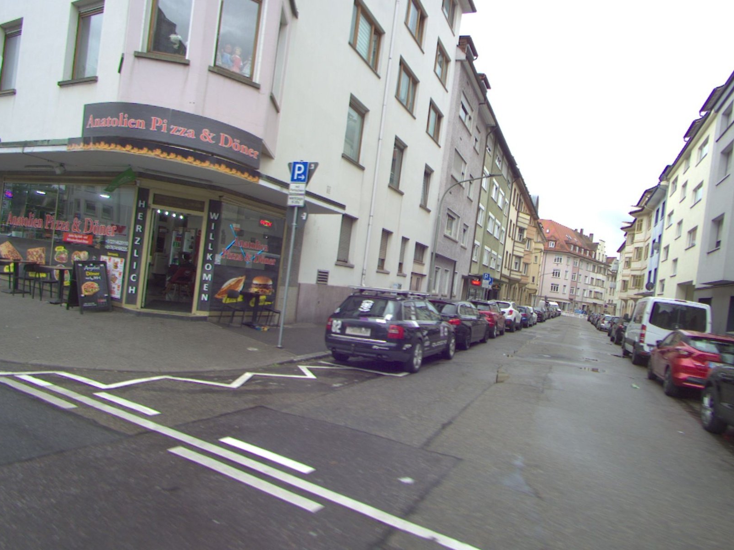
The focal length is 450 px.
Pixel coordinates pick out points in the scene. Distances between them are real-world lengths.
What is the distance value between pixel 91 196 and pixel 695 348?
51.7 ft

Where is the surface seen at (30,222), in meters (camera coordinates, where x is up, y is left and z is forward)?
(1.26, 8.45, 11.99)

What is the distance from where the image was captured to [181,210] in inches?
395

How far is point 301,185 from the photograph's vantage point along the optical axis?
934 centimetres

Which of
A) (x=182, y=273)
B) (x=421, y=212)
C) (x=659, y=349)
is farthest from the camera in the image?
(x=421, y=212)

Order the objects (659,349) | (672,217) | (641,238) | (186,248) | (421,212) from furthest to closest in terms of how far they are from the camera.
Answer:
(641,238) → (672,217) → (421,212) → (186,248) → (659,349)

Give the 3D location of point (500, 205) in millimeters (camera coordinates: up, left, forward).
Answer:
(5960, -11979, 39976)

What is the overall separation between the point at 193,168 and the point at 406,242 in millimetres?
12975

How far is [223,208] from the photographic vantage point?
1169 cm

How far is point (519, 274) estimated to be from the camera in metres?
51.2

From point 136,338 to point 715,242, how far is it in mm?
25160

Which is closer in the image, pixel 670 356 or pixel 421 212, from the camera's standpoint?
pixel 670 356

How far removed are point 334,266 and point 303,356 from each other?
19.4ft

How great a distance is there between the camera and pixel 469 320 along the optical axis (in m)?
13.7

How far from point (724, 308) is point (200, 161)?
23.1 m

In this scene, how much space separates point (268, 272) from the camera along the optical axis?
11.7 m

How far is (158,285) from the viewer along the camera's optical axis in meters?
15.8

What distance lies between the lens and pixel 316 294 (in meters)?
13.8

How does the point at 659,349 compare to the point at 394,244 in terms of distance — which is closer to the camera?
the point at 659,349

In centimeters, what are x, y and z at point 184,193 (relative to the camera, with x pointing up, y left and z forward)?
(169, 391, 1004)

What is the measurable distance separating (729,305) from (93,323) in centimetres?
2391

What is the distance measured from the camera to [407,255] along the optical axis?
20.6m

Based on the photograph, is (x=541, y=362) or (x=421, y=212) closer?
(x=541, y=362)
